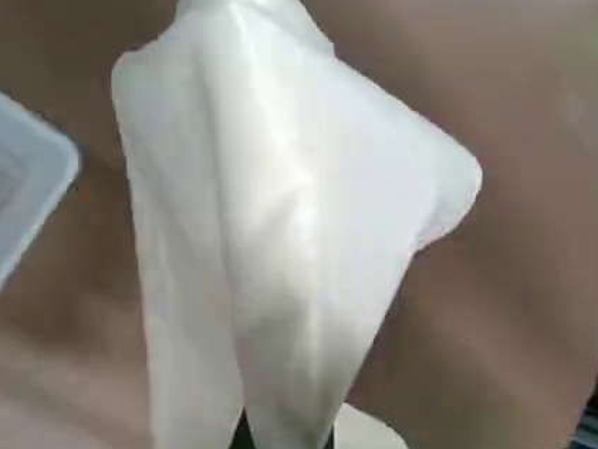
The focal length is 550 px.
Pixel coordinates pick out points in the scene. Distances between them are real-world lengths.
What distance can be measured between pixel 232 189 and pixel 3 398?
35.3cm

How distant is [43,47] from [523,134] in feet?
1.88

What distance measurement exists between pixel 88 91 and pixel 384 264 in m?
0.35

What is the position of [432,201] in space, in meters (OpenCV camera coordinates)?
(0.036, -0.006, 0.146)

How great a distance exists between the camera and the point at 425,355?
62.8 centimetres

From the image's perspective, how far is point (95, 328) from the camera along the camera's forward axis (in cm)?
42.3

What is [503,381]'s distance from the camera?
716 millimetres

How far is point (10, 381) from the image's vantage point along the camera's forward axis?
39.1cm

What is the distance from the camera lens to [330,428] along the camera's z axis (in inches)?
4.72

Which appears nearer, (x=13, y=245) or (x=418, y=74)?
(x=13, y=245)

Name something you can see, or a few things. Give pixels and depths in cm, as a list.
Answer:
- tablecloth [276, 249]: 12.1 cm

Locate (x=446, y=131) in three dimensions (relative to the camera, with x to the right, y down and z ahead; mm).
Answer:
(169, -106, 631)

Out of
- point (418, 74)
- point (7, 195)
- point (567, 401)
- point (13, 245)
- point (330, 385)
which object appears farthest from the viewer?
point (567, 401)

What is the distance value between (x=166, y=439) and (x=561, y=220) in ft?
2.47

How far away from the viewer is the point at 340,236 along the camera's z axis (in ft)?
0.42

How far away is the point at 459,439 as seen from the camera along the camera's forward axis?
2.191 ft

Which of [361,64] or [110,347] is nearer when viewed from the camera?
[110,347]

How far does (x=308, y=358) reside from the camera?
0.12 m
